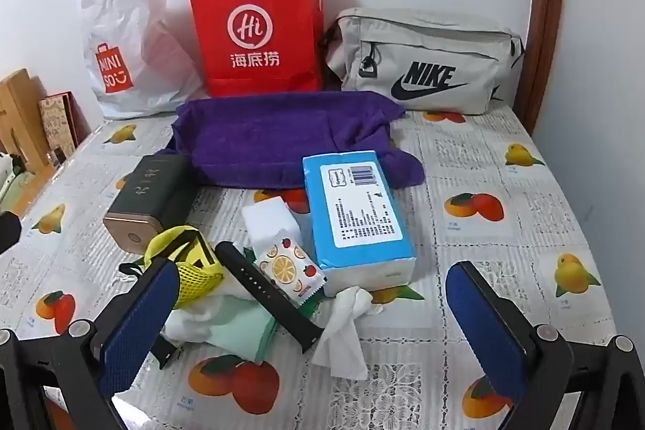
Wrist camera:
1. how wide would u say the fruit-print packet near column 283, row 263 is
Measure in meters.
0.059 meters
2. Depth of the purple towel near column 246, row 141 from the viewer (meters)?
0.514 meters
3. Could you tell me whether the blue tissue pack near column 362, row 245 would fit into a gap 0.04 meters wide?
no
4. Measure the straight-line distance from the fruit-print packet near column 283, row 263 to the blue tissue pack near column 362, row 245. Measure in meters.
0.073 meters
